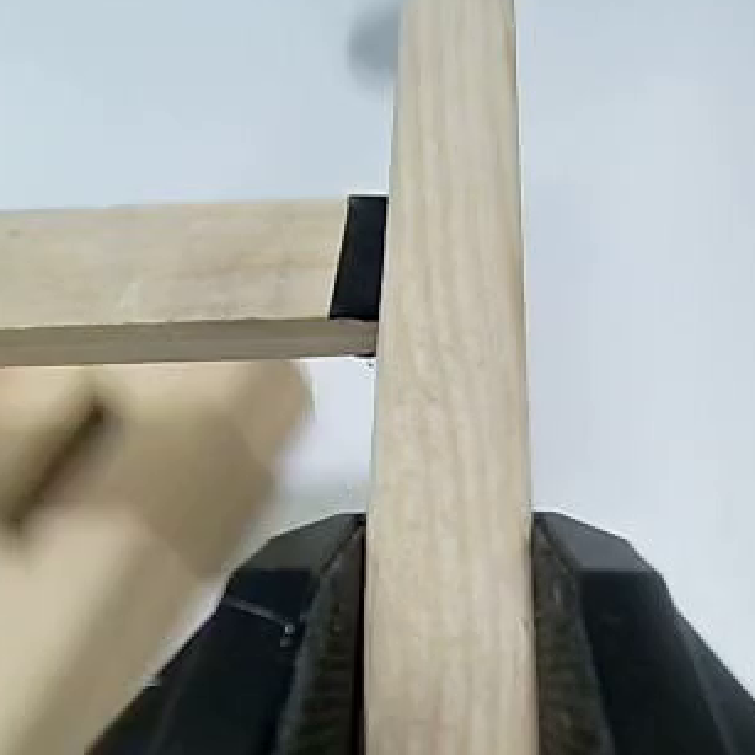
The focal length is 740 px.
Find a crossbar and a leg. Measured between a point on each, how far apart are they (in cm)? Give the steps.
Crossbar: at (13, 286), depth: about 11.8 cm
Leg: at (451, 217), depth: about 10.9 cm
Difference in the image plane: about 7.0 cm
Depth difference = 11.8 - 10.9 = 0.9 cm
Distance = sqrt(difference in the image plane^2 + depth difference^2) = sqrt(7.0^2 + 0.9^2) = 7.1 cm
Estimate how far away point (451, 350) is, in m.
0.10
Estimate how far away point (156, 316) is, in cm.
11.5
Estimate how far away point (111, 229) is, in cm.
12.1
